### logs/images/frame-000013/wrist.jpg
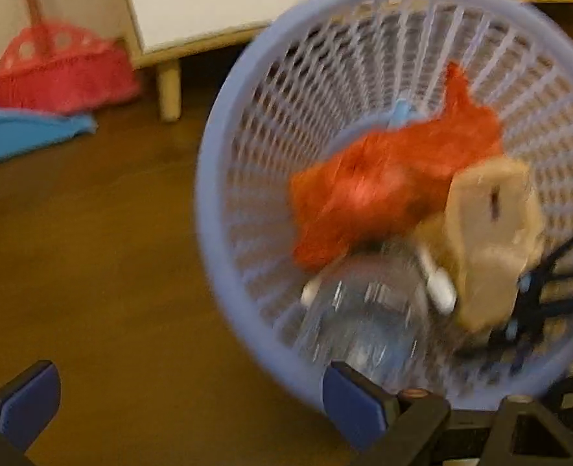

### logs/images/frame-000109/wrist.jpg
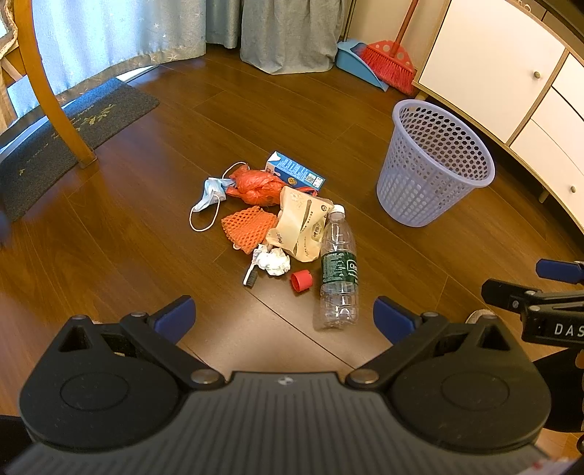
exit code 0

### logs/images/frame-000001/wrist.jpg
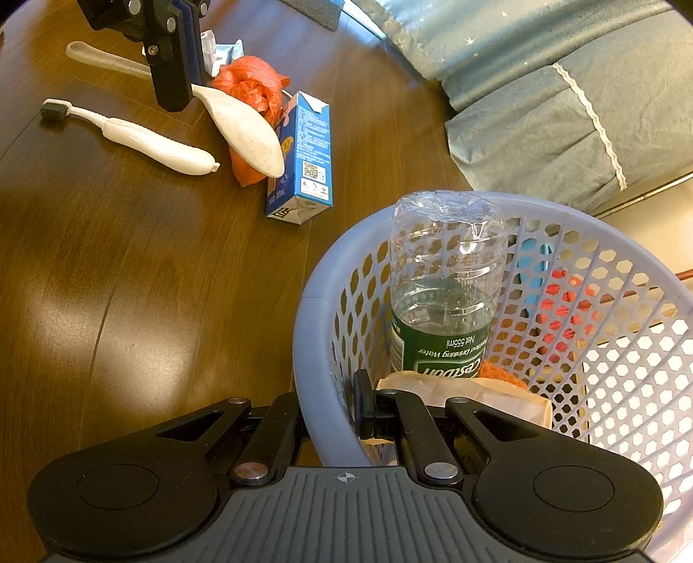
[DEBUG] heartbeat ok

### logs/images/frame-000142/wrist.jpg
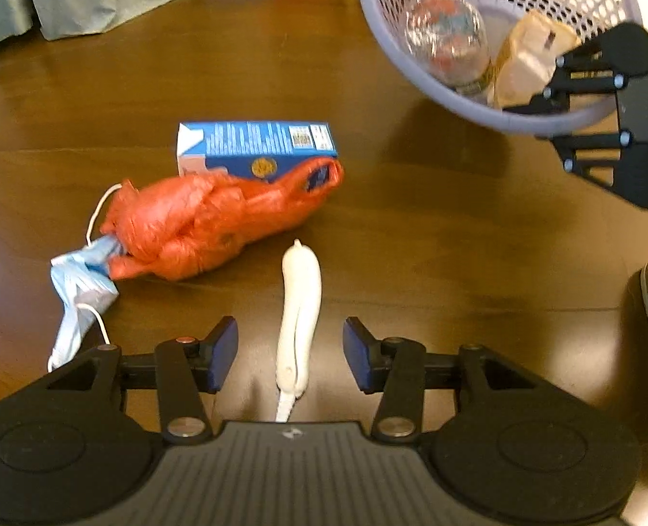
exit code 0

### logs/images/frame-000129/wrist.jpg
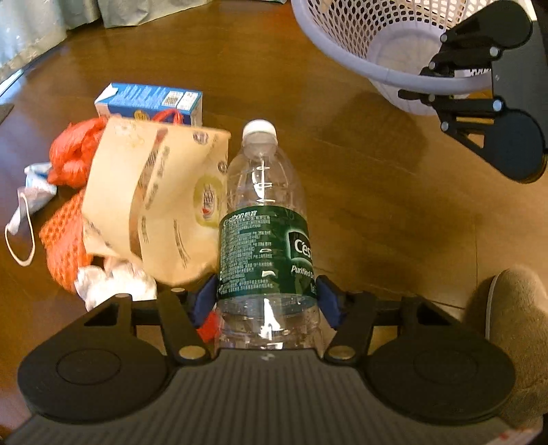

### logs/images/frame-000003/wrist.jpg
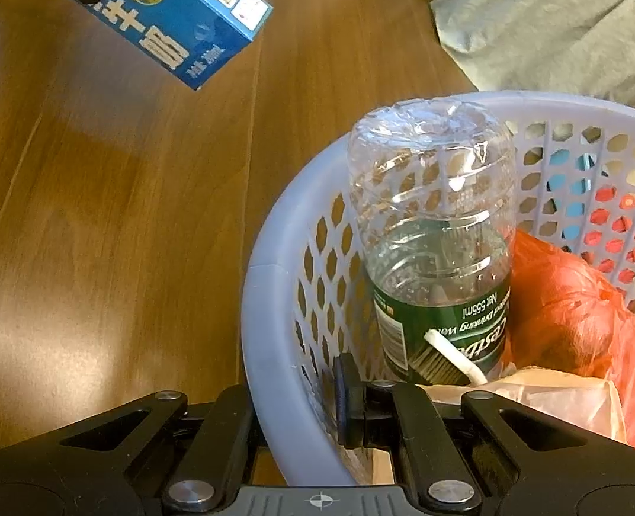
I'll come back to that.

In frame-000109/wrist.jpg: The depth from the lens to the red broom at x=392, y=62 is 895 millimeters.
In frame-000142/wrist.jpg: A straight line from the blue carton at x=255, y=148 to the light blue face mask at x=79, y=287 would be 165 millimeters long.
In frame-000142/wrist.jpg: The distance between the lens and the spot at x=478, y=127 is 392 millimeters.
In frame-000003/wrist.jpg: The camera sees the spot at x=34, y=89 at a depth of 256 millimeters.
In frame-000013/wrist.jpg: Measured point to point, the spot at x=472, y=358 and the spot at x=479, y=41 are 189 millimeters apart.
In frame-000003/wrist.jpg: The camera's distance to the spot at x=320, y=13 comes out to 545 millimeters.
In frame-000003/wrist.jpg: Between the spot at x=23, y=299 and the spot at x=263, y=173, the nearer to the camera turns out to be the spot at x=23, y=299.
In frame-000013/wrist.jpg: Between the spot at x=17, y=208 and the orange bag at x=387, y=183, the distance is 538 millimeters.
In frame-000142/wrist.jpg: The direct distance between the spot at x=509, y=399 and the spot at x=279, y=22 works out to 619 millimeters.
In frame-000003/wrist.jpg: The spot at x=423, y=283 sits 141 millimeters from the camera.
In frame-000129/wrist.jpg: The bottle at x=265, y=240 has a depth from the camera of 130 millimeters.
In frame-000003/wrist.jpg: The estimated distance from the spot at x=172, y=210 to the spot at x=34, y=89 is 130 millimeters.
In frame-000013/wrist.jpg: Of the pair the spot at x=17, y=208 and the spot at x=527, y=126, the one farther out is the spot at x=17, y=208.
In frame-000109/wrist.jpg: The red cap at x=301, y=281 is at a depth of 467 millimeters.
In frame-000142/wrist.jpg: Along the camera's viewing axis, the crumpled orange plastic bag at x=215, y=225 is 230 millimeters out.
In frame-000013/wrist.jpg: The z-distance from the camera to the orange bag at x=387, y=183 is 299 millimeters.
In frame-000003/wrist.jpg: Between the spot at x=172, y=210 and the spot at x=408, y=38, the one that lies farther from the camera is the spot at x=408, y=38.
